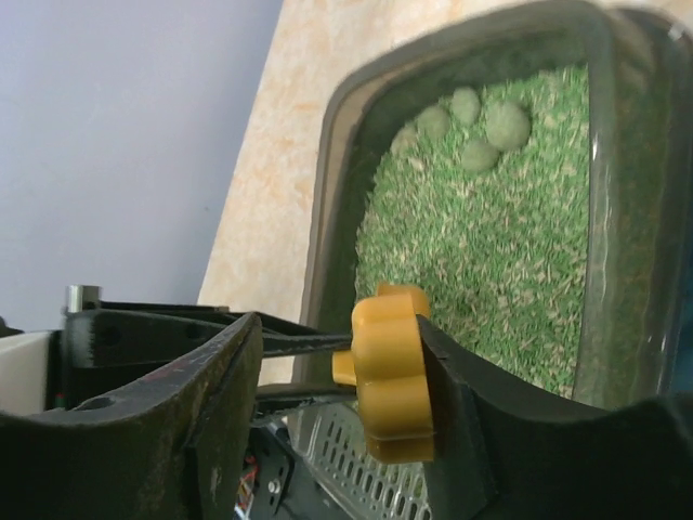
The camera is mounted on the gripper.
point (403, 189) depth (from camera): 0.374 m
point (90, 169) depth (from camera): 0.621 m
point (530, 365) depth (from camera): 0.276 m
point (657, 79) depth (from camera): 0.203 m
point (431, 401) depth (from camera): 0.110 m
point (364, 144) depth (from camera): 0.393 m
